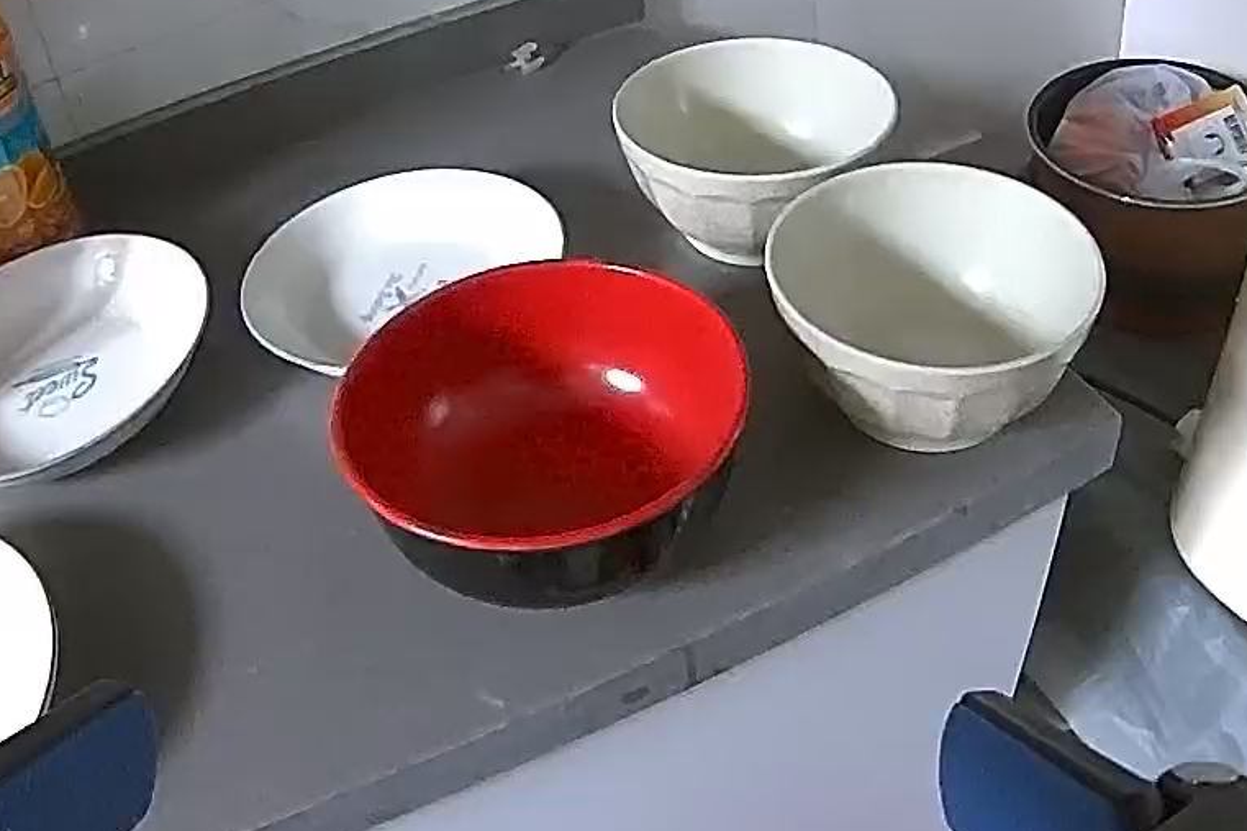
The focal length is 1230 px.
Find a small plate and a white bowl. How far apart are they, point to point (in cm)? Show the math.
Small plate: pixel (359, 256), depth ≈ 68.3 cm
White bowl: pixel (941, 292), depth ≈ 57.8 cm
Difference across the image ≈ 30.0 cm
Depth difference = 68.3 - 57.8 = 10.5 cm
Straight-line distance = sqrt(difference across the image^2 + depth difference^2) = sqrt(30.0^2 + 10.5^2) = 31.8 cm
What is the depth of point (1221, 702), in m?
0.695
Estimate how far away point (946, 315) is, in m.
0.580
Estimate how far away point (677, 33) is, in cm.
86.3
